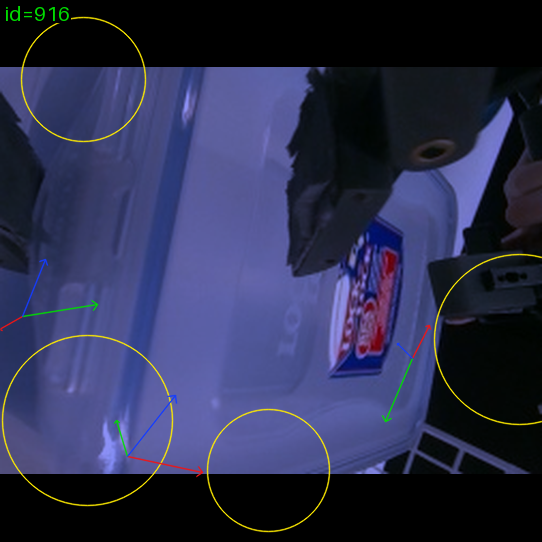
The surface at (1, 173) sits 7.4 centimetres from the camera.
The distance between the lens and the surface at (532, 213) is 26.7 centimetres.
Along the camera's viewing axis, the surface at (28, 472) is 14.0 centimetres out.
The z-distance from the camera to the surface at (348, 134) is 7.0 centimetres.
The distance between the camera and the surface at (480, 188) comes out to 48.9 centimetres.
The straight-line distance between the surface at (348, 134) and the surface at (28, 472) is 14.1 centimetres.
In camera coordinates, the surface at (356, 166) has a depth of 6.9 centimetres.
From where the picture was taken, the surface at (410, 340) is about 24.3 centimetres away.
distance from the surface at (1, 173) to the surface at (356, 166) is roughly 5.9 centimetres
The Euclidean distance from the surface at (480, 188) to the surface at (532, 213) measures 23.8 centimetres.
